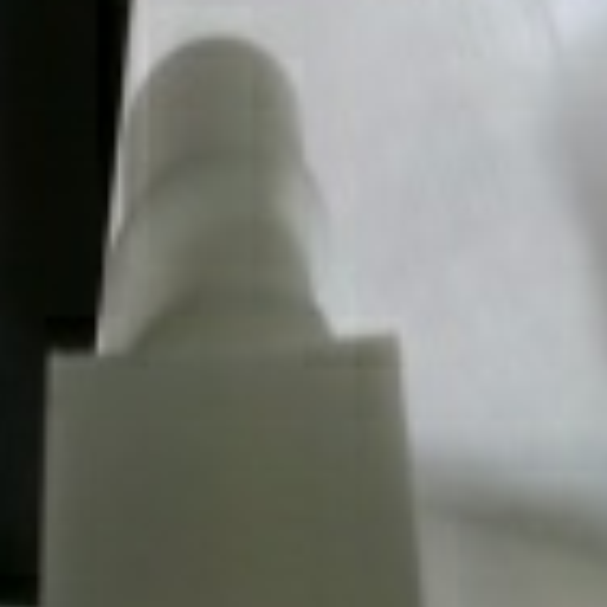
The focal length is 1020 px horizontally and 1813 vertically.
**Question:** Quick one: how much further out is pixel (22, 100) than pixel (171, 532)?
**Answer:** 109 millimetres

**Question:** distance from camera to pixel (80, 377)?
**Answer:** 78 millimetres

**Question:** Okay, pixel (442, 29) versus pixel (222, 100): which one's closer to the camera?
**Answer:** pixel (222, 100)

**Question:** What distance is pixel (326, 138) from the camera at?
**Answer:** 188 millimetres

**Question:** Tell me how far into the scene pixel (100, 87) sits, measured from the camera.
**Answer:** 184 millimetres

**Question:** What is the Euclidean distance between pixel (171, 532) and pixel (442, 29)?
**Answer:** 117 millimetres

